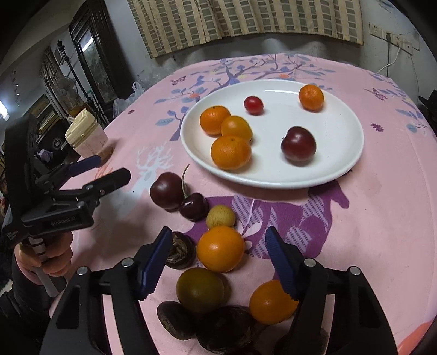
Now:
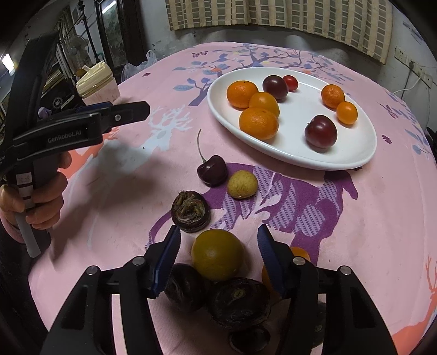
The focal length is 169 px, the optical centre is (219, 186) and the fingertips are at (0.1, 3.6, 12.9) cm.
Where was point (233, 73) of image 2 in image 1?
[207, 97]
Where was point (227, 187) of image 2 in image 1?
[206, 223]
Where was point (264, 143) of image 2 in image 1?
[234, 176]
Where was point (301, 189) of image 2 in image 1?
[283, 211]
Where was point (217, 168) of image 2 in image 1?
[194, 207]
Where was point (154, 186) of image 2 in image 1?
[145, 228]
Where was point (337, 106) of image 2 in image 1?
[317, 106]
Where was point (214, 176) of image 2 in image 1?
[195, 213]
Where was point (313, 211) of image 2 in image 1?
[298, 232]
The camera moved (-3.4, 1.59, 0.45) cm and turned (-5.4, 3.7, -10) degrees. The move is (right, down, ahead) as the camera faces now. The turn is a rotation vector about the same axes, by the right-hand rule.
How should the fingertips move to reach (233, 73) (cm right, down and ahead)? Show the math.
In image 1: (207, 97)
Lens distortion: too large to triangulate
Depth by eye ≈ 24.3 cm
Right of the camera ≈ 2.4 cm
Down from the camera ≈ -19.6 cm
From the fingertips = (right, down, depth) − fingertips = (2.4, -19.6, 24.3) − (0.1, 3.6, 12.9) = (2.3, -23.2, 11.4) cm
Is that point where the fingertips would close? no
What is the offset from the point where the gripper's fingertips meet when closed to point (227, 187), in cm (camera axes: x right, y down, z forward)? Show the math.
In image 1: (206, 223)
Lens distortion: small
With the camera's turn undone = (206, 223) rotated by (5.4, -3.7, 10) degrees = (190, 203)
Parallax in x = 190 − 227 = -37 px
Pixels from centre = 190 − 219 = -29 px
Depth = (focal length × move right − pixels from centre × move ahead) ÷ parallax = (169 × (-3.4) − (-29) × 0.45) ÷ (-37) = (-574.6 − (-13.05)) ÷ (-37) = -561.55 ÷ (-37) = 15.2 cm
Right of the camera = (x − centre x) × depth ÷ focal length = (227 − 219) × 15.2 ÷ 169 = 0.7 cm
Down from the camera = (y − centre y) × depth ÷ focal length = (187 − 186) × 15.2 ÷ 169 = 0.1 cm
From the fingertips = (right, down, depth) − fingertips = (0.7, 0.1, 15.2) − (0.1, 3.6, 12.9) = (0.6, -3.5, 2.3) cm
Is that point where the fingertips would close? no
